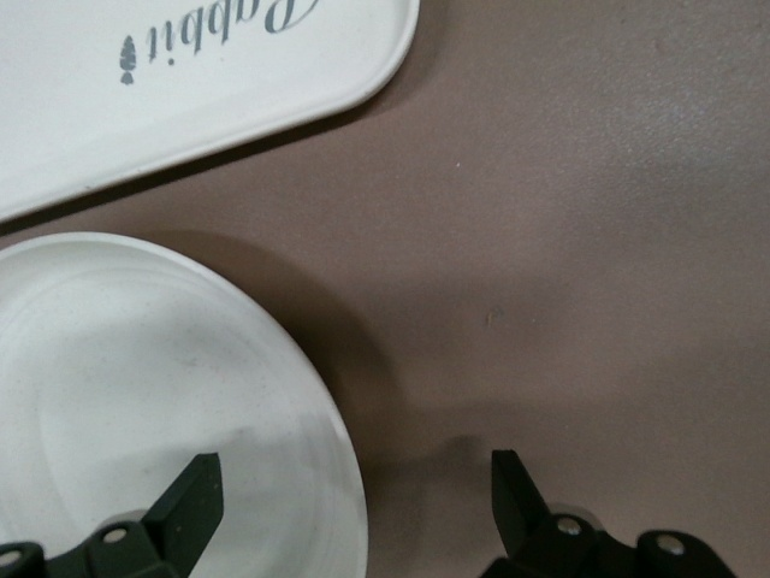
fingertip distance (the plate at (140, 364))	100 mm
